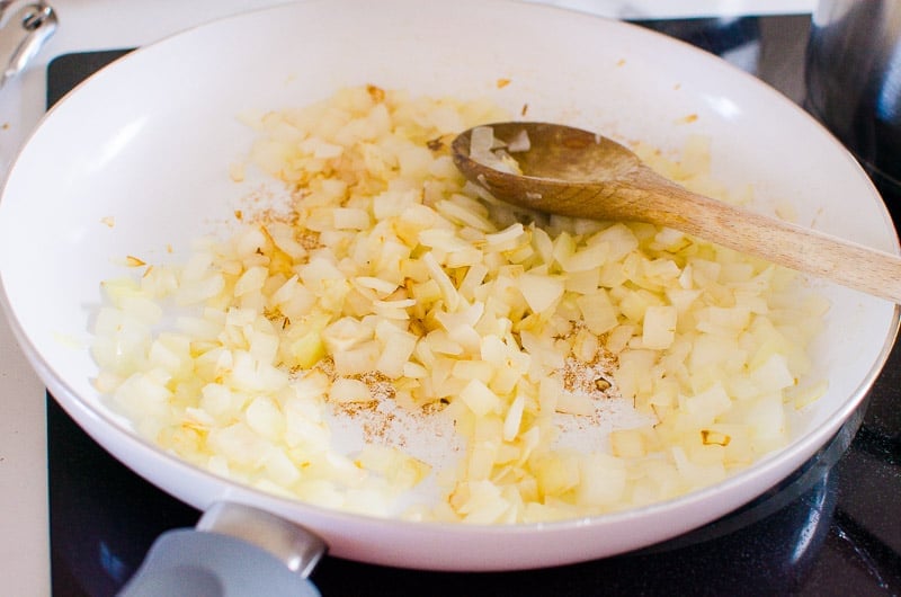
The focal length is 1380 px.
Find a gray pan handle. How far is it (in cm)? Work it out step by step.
Location: (230, 557)
Endpoints: (135, 572), (324, 548)
Apparent size = sqrt((324 - 135)^2 + (572 - 548)^2) = 191 px
Physical size: about 4.8 cm
Depth = focal length * physical size / apparent size = 1380 * 4.8 / 191 = 34.7 cm
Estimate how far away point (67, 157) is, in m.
0.486
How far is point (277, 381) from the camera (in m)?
0.436
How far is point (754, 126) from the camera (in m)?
0.509
